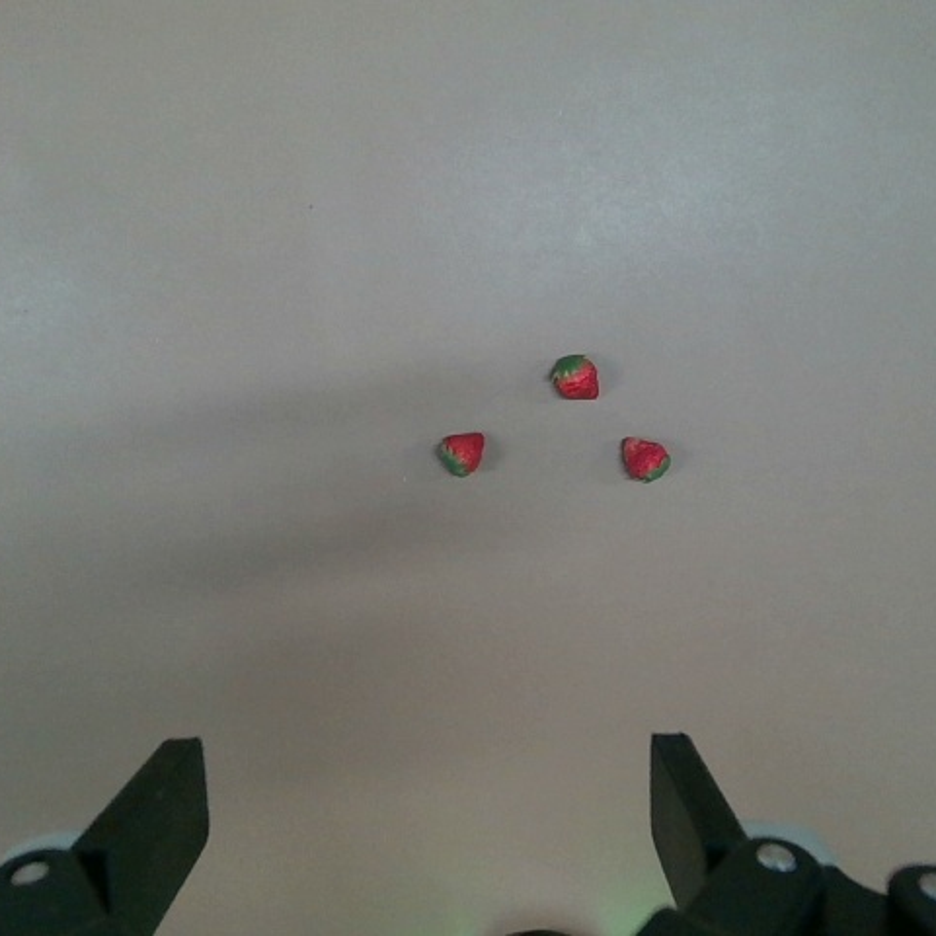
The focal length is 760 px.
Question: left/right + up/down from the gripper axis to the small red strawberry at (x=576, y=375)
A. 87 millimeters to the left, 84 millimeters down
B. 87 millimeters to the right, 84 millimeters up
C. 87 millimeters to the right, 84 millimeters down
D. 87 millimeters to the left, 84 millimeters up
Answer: B

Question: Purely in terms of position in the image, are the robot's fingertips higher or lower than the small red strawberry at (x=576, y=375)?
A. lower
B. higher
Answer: A

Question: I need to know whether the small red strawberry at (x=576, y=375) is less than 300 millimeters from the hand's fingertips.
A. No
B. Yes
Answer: A

